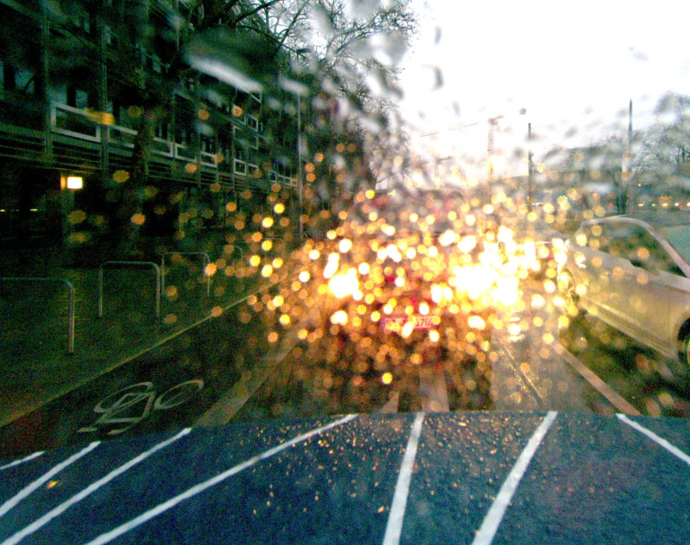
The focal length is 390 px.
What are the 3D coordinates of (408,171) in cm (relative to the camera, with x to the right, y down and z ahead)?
(1063, -1645, 6101)

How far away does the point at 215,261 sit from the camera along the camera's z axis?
49.3 feet

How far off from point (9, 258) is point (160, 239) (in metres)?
8.44

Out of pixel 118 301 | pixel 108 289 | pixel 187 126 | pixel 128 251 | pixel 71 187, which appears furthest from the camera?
pixel 187 126

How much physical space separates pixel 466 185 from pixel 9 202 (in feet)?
186

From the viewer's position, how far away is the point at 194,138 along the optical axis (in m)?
28.7

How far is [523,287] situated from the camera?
9113mm

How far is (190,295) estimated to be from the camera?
9.22 meters

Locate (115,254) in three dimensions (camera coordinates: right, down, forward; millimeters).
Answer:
(-6499, -663, 13134)

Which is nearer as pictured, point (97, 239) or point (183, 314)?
point (183, 314)

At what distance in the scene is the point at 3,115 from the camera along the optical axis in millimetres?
15066

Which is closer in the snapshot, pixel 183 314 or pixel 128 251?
pixel 183 314

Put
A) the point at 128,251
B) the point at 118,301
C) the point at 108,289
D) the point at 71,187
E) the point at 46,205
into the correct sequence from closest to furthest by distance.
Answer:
the point at 118,301, the point at 108,289, the point at 128,251, the point at 71,187, the point at 46,205

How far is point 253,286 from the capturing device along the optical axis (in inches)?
394

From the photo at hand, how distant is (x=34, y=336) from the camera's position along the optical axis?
6.53 meters

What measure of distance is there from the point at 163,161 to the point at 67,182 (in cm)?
457

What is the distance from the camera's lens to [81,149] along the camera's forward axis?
666 inches

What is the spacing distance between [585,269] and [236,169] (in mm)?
28903

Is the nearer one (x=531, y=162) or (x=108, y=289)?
(x=108, y=289)

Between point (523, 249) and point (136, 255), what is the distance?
1081cm

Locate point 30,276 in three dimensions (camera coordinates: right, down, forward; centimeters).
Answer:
(-769, -6, 1180)

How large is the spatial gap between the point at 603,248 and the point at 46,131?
18.0 metres

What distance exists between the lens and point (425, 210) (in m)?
5.41
